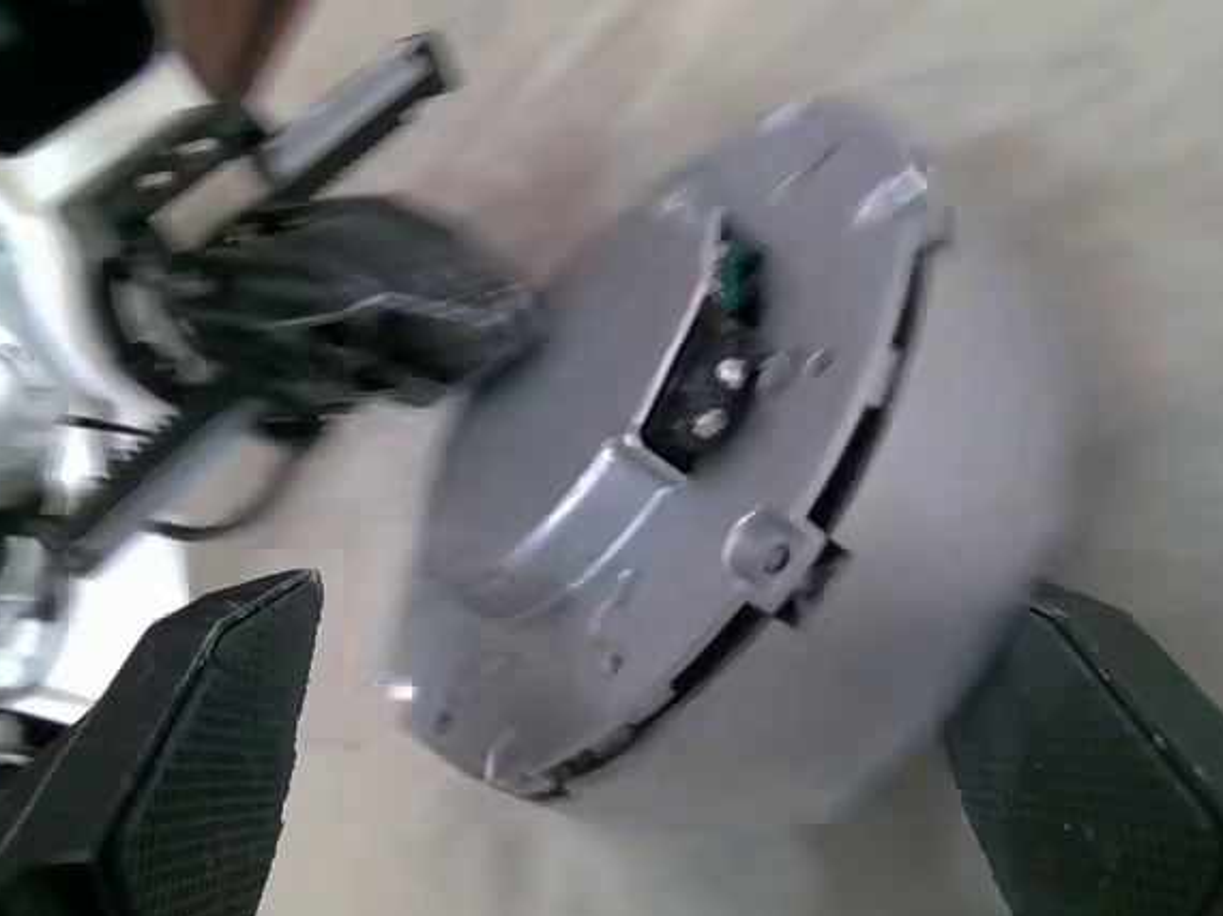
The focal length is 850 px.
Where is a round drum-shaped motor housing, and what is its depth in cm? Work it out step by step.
Position in the image: (661, 627)
Endpoints: (541, 799), (950, 213)
Apparent size = √((950 − 541)² + (799 − 213)²) = 715 px
Real size ≈ 7.1 cm
Distance from the camera = focal length × real size / apparent size = 850 × 7.1 / 715 = 8.4 cm
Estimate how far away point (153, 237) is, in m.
0.148
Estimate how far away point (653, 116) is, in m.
0.184
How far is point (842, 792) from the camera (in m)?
0.087
